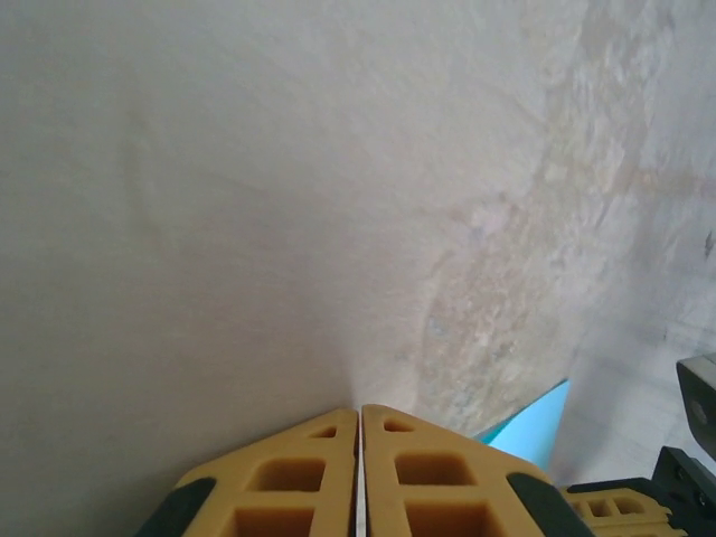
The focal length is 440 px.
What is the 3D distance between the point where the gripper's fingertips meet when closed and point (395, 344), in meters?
0.02

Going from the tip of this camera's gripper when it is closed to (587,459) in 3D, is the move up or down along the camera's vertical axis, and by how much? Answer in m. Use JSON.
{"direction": "down", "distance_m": 0.073}

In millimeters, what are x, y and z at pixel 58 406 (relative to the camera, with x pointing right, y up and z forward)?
(-38, -18, 55)

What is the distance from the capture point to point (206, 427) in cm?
7.1

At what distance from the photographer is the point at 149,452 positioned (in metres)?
0.07

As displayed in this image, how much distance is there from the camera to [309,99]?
0.07 meters

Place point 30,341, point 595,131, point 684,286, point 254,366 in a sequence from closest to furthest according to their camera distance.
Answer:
point 30,341, point 254,366, point 595,131, point 684,286

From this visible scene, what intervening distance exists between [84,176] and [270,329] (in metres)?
0.04

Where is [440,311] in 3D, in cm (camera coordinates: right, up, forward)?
(2.1, -1.1, 10.5)

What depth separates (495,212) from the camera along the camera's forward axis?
4.30 inches

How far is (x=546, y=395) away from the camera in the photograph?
0.17 meters

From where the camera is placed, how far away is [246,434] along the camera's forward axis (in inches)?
3.01

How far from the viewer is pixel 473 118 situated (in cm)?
9.4

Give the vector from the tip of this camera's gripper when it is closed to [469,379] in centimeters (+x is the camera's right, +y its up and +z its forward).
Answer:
(3.2, 0.2, 3.0)

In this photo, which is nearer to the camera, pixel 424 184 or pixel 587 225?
pixel 424 184

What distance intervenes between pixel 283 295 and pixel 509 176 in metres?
0.07

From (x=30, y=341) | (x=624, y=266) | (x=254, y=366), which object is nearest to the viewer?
(x=30, y=341)

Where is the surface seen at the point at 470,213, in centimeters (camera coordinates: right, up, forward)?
(2.7, 1.2, 10.2)

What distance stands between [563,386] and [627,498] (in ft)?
0.21

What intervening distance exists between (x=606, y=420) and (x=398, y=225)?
0.23 m

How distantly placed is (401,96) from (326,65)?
1.7 centimetres

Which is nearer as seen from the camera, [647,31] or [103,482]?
[103,482]

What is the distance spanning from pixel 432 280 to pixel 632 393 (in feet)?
0.79

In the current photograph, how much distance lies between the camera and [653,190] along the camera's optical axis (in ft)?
0.62

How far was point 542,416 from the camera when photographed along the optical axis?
0.565 feet

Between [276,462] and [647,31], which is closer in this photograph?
[276,462]

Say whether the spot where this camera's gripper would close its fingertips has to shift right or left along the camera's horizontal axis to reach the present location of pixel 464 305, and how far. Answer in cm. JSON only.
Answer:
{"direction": "right", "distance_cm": 2.8}
